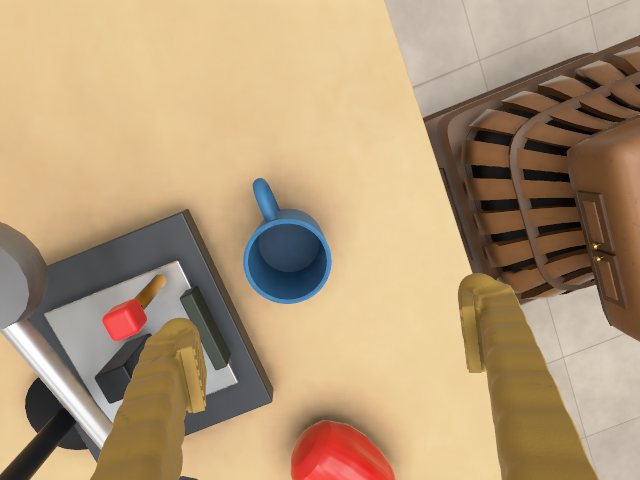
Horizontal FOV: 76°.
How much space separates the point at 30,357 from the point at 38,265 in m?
0.064

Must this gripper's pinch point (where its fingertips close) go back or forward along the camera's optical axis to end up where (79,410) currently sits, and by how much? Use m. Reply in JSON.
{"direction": "forward", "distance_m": 0.057}

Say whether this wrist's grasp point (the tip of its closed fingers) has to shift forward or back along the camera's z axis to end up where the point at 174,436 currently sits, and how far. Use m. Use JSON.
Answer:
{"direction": "back", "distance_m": 0.088}

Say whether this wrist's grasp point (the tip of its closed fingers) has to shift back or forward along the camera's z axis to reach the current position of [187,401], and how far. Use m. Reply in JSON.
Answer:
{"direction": "back", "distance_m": 0.039}

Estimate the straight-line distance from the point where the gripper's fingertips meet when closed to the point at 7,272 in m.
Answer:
0.194

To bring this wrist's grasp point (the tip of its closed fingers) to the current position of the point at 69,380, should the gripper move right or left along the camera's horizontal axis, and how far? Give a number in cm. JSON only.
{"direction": "left", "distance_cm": 17.8}

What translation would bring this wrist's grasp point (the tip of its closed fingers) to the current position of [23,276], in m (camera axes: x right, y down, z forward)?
(-0.183, -0.029, 0.016)

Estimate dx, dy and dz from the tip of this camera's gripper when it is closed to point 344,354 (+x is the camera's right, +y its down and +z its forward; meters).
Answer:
(0.022, 0.077, 0.224)

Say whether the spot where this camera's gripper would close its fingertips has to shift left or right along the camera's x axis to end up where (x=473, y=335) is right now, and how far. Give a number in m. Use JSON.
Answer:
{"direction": "right", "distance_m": 0.064}

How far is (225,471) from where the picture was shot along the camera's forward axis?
47.4 centimetres

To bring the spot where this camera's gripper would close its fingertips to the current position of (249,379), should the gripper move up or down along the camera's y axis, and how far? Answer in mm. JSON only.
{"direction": "down", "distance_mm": 95}

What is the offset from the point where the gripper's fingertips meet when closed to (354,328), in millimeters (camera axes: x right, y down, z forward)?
(32, 46, 218)

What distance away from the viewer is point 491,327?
0.530 feet

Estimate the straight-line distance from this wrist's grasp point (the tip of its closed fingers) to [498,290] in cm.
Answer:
9.0

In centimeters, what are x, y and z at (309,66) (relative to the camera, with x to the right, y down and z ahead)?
(-1.0, -16.5, 38.8)

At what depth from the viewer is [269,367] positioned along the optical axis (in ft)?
1.476

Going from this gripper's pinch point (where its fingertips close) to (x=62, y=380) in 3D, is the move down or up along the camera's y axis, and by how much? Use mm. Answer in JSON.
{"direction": "down", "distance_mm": 45}

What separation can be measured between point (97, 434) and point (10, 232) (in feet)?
0.509

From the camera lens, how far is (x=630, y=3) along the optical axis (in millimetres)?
1208
